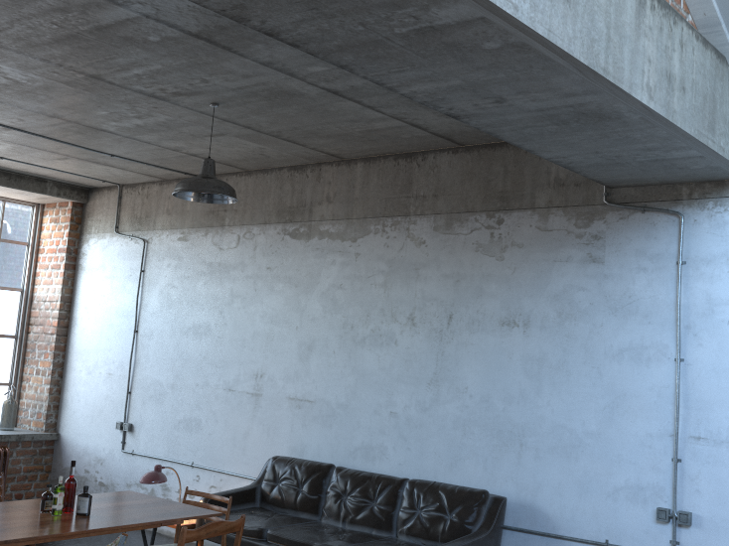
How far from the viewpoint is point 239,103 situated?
6.88 meters

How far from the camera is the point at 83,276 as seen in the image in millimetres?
11233

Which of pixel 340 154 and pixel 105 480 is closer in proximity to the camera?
pixel 340 154

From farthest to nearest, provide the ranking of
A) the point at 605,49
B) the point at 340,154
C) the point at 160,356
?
the point at 160,356, the point at 340,154, the point at 605,49

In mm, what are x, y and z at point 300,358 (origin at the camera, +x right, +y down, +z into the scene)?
(-617, 830, 8641)

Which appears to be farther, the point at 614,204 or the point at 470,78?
the point at 614,204

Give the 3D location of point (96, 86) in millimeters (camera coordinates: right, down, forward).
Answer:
(-2022, -1412, 6726)

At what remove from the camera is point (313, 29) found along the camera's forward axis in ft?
12.6

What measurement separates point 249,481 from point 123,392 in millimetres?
2336

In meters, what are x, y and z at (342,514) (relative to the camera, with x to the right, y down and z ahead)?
(-0.18, 2.02, 7.51)

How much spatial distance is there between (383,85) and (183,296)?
5.88m

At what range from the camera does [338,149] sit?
8.17 meters

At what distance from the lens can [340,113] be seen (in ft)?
22.7

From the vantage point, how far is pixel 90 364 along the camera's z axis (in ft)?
35.7

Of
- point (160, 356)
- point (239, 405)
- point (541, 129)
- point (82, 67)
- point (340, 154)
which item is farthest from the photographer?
point (160, 356)

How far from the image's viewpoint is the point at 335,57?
4184 mm

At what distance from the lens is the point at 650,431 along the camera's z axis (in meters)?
6.30

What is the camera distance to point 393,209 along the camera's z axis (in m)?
8.10

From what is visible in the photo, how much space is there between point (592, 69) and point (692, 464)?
3.28m

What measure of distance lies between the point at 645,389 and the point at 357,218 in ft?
10.6

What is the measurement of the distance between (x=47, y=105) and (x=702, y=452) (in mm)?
5789

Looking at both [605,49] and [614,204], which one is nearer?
[605,49]

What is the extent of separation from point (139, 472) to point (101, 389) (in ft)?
4.01
